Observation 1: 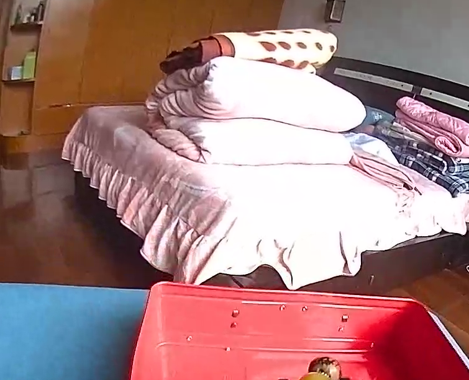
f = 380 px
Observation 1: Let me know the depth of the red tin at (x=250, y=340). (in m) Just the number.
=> 0.32
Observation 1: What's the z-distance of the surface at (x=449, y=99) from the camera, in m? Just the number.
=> 2.29
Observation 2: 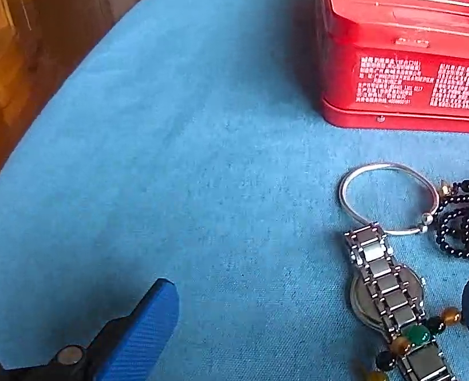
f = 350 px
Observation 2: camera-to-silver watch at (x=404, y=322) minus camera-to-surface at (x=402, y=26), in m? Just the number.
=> -0.03
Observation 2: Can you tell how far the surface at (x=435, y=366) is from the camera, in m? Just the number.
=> 0.10
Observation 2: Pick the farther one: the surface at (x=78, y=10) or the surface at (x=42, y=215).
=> surface at (x=78, y=10)
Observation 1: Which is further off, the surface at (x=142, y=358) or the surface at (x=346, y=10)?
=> surface at (x=346, y=10)
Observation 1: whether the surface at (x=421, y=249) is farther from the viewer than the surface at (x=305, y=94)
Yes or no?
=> Yes
